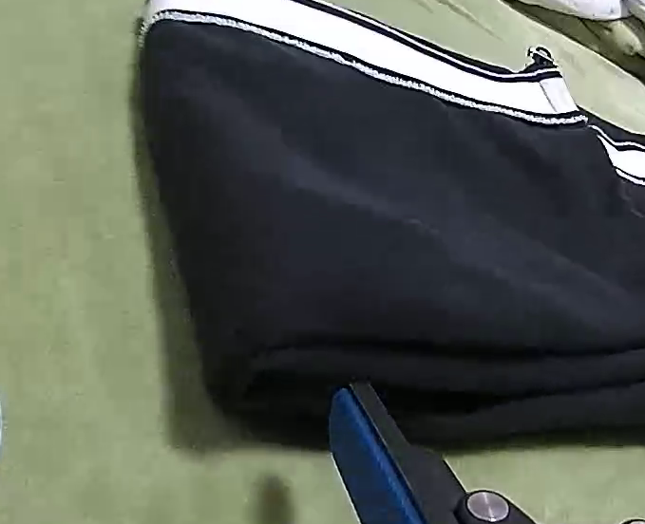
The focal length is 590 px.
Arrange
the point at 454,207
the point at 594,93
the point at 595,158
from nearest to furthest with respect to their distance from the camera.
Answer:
the point at 454,207 < the point at 595,158 < the point at 594,93

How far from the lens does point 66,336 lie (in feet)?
0.469

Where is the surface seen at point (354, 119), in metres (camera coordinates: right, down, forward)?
(0.014, -0.057, 0.232)

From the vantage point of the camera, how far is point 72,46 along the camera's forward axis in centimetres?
24.0

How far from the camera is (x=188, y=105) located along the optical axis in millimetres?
198

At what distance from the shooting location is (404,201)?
20.4 centimetres

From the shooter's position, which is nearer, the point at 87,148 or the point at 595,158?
the point at 87,148

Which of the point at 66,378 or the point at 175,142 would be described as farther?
the point at 175,142

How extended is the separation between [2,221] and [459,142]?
0.639ft

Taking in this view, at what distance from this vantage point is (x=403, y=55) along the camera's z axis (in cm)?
29.1

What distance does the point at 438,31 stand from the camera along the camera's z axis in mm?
471

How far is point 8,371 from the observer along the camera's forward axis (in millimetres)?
128

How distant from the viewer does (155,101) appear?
207mm

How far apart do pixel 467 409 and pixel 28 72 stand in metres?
0.213

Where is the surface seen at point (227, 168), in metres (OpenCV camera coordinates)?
(-0.029, -0.028, 0.175)

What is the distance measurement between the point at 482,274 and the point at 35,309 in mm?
129

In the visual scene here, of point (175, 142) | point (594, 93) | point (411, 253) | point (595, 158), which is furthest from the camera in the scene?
point (594, 93)

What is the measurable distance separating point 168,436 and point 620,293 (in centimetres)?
19.0

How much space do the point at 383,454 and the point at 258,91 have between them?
0.157m

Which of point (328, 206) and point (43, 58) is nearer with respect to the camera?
point (328, 206)

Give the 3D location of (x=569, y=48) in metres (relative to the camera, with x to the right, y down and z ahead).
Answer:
(0.349, -0.272, 0.705)

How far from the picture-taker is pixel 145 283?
0.167 meters
